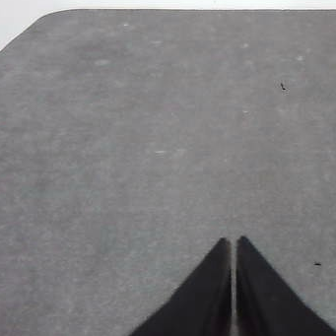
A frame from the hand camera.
Question: How far away does the spot at pixel [278, 315] sit from the point where this was shot? I need it in centimetres. Roughly is fine. Answer in JSON.
Answer: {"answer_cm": 8}

Question: quick check: the spot at pixel [122, 283] or the spot at pixel [253, 102] closer to cam? Answer in JSON.
Answer: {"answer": "spot at pixel [122, 283]"}

Question: Is the spot at pixel [48, 47] nearer to the camera than the spot at pixel [6, 107], or the other way round? Answer in JSON.
Answer: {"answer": "spot at pixel [6, 107]"}

Question: Is the spot at pixel [157, 328] nearer to the camera than the desk @ [208, 124], or the other way round? Answer in JSON.
Answer: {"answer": "spot at pixel [157, 328]"}

Question: Compute the depth of the spot at pixel [61, 53] in camera coordinates. I need it in centimetres. Roughly is fine. Answer in JSON.
Answer: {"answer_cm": 57}

